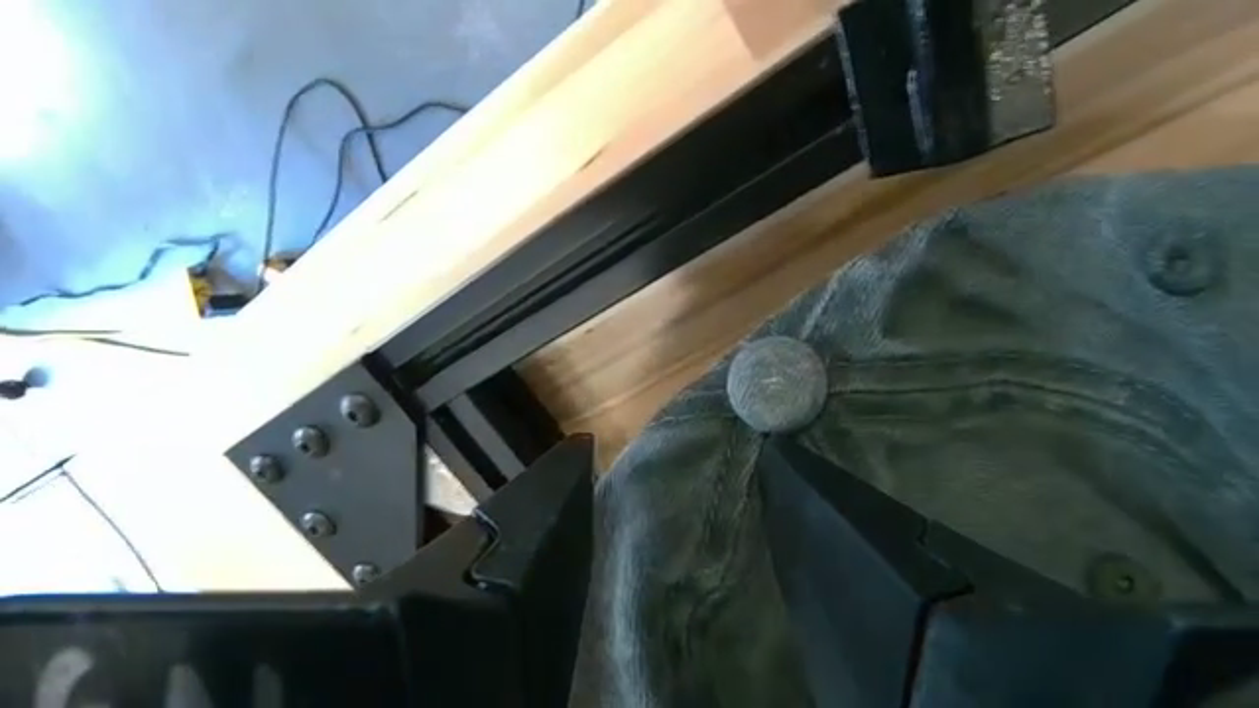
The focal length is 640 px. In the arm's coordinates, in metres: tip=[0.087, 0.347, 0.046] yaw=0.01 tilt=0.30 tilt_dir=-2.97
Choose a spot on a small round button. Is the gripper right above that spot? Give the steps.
Small round button: at (776, 380)
Where the gripper would land: (693, 470)
Gap right in the picture ≈ 0.012 m
Gap up in the picture ≈ 0.017 m
Picture right, in the arm's axes = (cos(yaw), sin(yaw)) = (cos(0.01), sin(0.01)) = (1.000, 0.010)
Picture up, in the arm's axes = (-sin(yaw), cos(yaw)) = (-0.010, 1.000)
Move = gap right * picture right + gap up * picture up = 0.012 * (1.000, 0.010) + 0.017 * (-0.010, 1.000) = (0.012, 0.017) m
Target = tip + move = (0.087, 0.347) + (0.012, 0.017) = (0.099, 0.364) m
Distance to move = sqrt(0.012^2 + 0.017^2) = 0.021 m
Lined up (within 0.02 m)? 0.021 >= 0.02, so no
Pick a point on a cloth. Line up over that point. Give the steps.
Cloth: at (1029, 386)
Where the gripper would land: (693, 470)
Gap right in the picture ≈ 0.052 m
Gap up in the picture ≈ 0.015 m
Picture right, in the arm's axes = (cos(yaw), sin(yaw)) = (cos(0.01), sin(0.01)) = (1.000, 0.010)
Picture up, in the arm's axes = (-sin(yaw), cos(yaw)) = (-0.010, 1.000)
Move = gap right * picture right + gap up * picture up = 0.052 * (1.000, 0.010) + 0.015 * (-0.010, 1.000) = (0.052, 0.016) m
Target = tip + move = (0.087, 0.347) + (0.052, 0.016) = (0.139, 0.363) m
Distance to move = sqrt(0.052^2 + 0.016^2) = 0.054 m
Lined up to begin with (within 0.02 m)? 0.054 >= 0.02, so no
